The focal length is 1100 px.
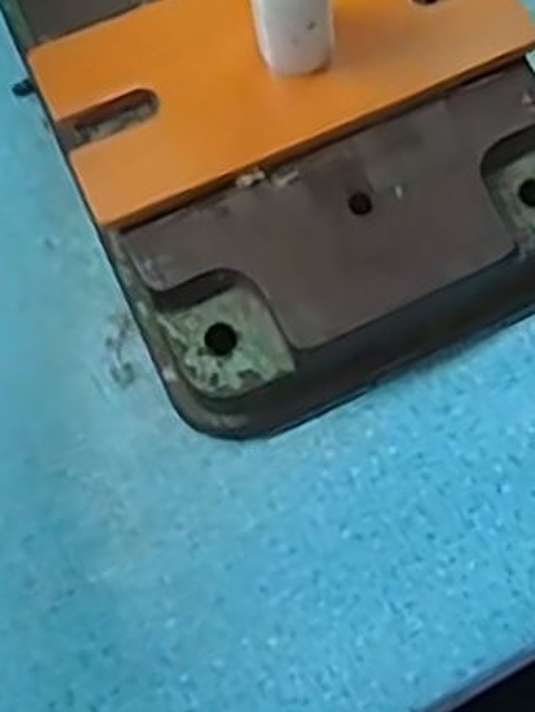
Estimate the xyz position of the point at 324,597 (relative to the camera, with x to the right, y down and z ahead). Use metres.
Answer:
(0.020, 0.080, 0.377)

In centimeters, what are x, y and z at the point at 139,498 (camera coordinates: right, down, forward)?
(-4.2, 4.7, 38.9)

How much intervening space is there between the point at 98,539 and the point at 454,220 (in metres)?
0.160

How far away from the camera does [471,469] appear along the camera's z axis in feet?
1.254

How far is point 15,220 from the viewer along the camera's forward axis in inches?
16.24

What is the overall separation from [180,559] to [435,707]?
0.317ft

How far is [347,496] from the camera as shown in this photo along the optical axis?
38.4 centimetres

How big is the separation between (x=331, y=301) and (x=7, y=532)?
0.440ft

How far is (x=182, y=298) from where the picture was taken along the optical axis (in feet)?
1.194

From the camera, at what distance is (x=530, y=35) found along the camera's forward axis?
0.363 metres

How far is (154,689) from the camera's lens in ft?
1.224

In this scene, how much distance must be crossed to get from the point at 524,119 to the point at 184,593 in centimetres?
19.7

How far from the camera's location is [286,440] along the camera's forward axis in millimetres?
389

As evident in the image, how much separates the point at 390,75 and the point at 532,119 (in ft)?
0.170

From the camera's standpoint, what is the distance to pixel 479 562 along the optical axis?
376 millimetres

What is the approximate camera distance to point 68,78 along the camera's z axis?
37.2 cm

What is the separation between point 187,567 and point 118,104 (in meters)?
0.157

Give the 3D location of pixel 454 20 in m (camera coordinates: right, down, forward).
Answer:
(0.064, -0.116, 0.367)
